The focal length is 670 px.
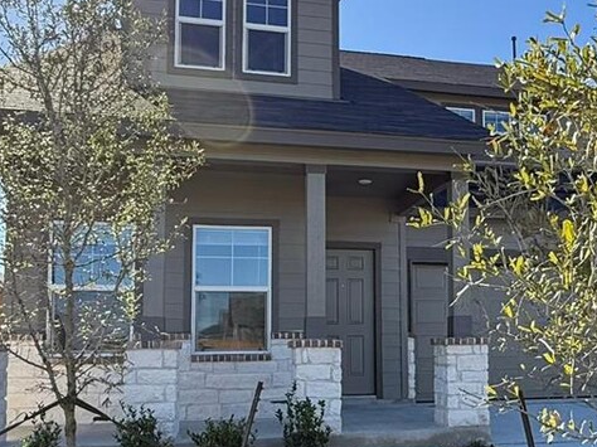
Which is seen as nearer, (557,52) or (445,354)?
(557,52)

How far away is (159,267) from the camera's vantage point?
318 inches

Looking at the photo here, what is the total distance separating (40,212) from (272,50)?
19.8ft

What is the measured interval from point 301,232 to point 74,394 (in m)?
5.85

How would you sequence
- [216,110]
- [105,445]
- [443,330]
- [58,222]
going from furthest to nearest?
[443,330], [216,110], [105,445], [58,222]

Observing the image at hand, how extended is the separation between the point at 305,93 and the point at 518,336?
7333 millimetres

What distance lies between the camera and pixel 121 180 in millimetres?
4142

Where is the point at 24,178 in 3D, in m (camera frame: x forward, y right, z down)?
(4.16, -1.53, -0.24)

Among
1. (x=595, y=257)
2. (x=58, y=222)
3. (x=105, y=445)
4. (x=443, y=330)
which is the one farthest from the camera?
(x=443, y=330)

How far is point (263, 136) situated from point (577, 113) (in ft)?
18.3

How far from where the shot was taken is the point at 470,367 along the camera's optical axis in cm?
712

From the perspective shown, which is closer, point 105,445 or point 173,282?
point 105,445

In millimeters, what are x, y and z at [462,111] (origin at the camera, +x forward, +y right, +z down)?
(12276, 3035, -2065)

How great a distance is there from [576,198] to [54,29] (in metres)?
2.98

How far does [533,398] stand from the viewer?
1012 cm

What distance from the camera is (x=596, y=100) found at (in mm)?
2028

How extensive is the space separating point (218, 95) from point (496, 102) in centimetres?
541

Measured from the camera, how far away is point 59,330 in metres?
3.79

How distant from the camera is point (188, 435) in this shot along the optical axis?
276 inches

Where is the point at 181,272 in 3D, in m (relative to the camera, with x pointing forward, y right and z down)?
(8.86, -1.44, 0.64)

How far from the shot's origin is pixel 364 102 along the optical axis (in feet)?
30.0

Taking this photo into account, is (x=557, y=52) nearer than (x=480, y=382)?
Yes

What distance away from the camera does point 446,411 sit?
7.09 meters
